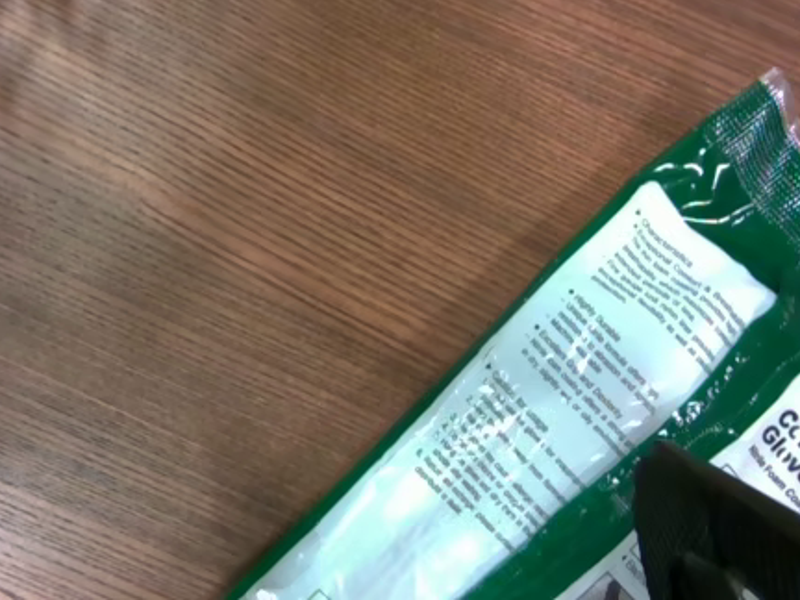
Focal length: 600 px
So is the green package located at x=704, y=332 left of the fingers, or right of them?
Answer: right
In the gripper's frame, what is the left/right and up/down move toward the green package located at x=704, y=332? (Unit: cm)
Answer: right: 11.5 centimeters / down: 2.3 centimeters
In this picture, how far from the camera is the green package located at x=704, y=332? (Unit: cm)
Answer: 17.8 centimeters
